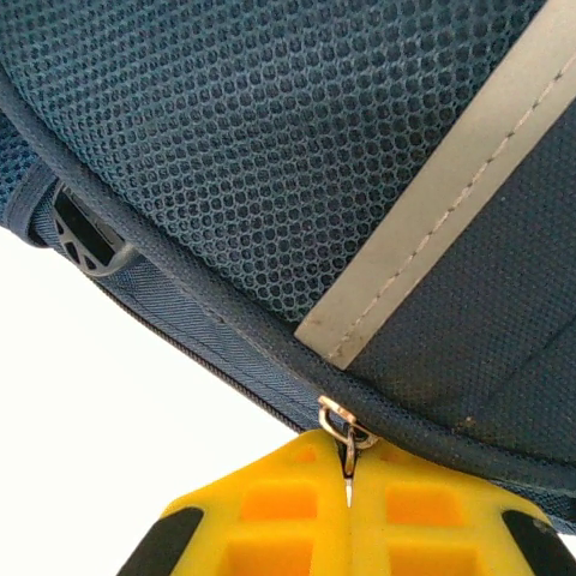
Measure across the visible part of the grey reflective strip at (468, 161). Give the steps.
True size ≈ 1.1 cm
Endpoints: (443, 140), (498, 187)
Size in the image = √((498 − 443)² + (187 − 140)²) = 72 px
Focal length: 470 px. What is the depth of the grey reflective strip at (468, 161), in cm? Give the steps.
Distance = focal length × true size ÷ size in the image = 470 × 1.1 ÷ 72 = 7.2 cm
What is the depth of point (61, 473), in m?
0.194
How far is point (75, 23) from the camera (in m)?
0.080
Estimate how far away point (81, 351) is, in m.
0.186
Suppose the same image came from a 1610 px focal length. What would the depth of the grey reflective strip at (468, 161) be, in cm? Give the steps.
Distance = focal length × true size ÷ size in the image = 1610 × 1.1 ÷ 72 = 24.6 cm
